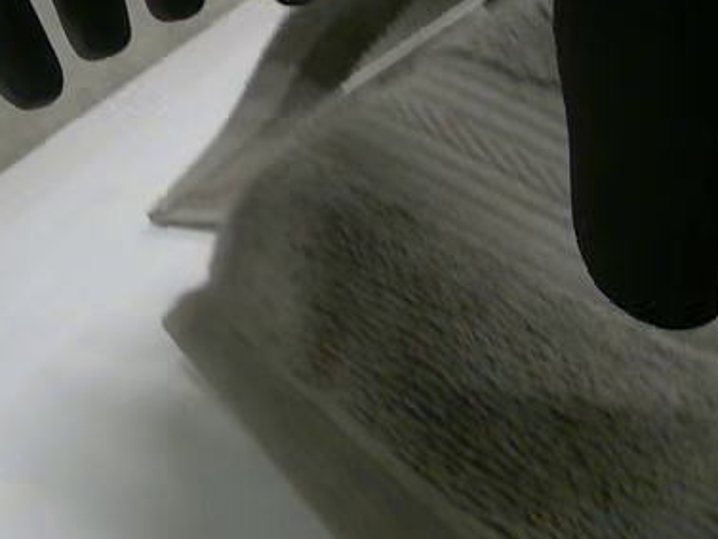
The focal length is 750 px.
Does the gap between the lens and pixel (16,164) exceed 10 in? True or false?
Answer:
True.
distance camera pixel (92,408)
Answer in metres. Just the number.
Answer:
0.217
